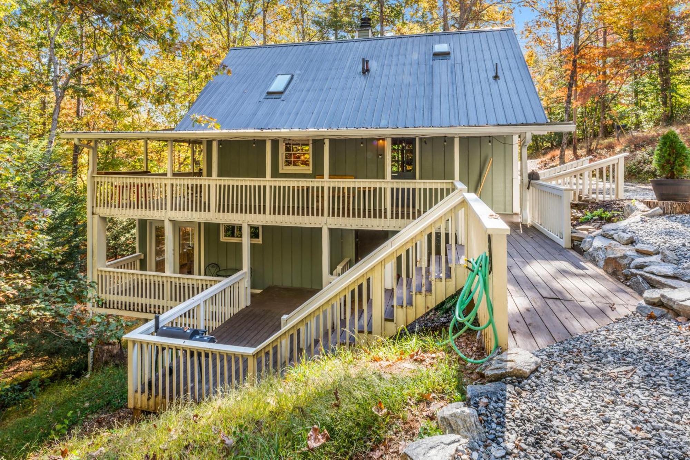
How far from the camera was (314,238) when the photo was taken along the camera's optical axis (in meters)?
10.8

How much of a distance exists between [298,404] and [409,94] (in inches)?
360

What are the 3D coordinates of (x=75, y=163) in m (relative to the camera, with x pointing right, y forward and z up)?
(-12.64, 17.34, 3.12)

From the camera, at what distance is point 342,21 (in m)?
20.8

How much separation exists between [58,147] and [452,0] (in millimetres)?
18424

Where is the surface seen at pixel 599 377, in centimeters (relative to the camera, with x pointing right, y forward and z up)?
(174, 253, -101)

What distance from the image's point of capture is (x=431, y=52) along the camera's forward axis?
1159 centimetres

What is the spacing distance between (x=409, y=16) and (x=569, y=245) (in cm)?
1903

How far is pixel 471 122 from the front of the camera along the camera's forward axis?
346 inches

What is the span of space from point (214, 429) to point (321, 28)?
22.5 meters

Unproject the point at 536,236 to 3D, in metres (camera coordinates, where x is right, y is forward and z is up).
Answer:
(3.86, 7.45, -0.14)

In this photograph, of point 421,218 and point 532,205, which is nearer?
point 421,218

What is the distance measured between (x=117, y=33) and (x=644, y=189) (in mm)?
14546

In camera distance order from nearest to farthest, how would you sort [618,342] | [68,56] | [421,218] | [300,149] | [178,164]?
[618,342]
[421,218]
[300,149]
[68,56]
[178,164]

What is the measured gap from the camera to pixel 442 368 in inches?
113

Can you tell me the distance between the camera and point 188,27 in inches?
838

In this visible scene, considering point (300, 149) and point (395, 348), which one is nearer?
point (395, 348)

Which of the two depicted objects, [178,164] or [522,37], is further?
[178,164]

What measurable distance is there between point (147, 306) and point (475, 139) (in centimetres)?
958

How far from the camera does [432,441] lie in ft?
6.87

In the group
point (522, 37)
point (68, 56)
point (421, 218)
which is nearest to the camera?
point (421, 218)

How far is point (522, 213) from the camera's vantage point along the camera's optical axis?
364 inches

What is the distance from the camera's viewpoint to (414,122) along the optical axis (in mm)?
9117
